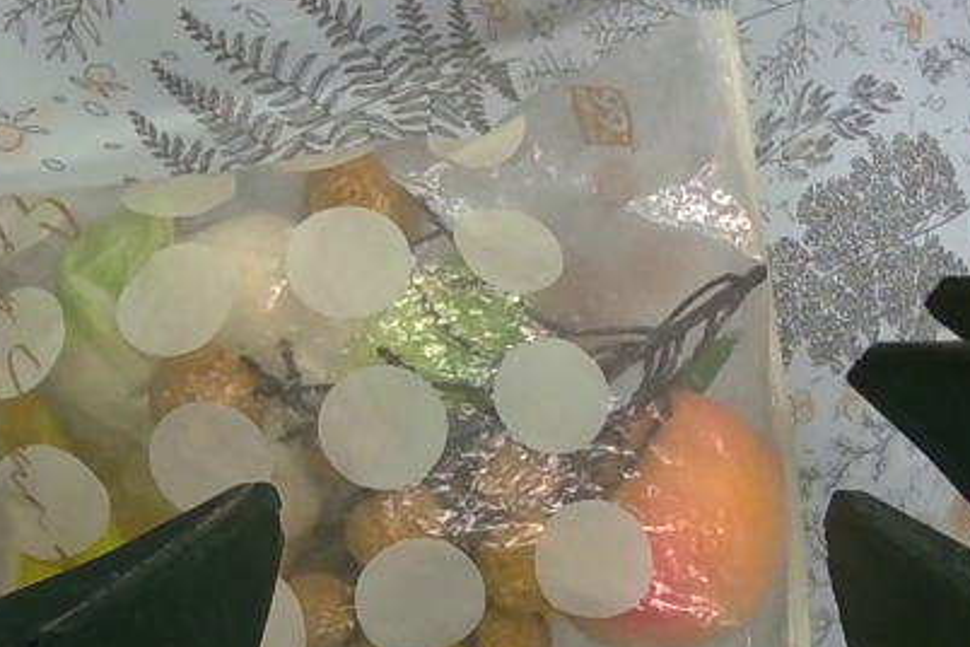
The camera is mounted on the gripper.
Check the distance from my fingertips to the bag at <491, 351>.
about 9.0 centimetres

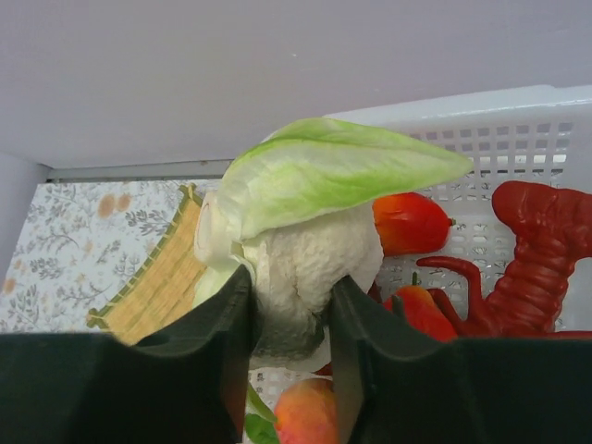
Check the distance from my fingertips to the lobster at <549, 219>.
about 17.5 centimetres

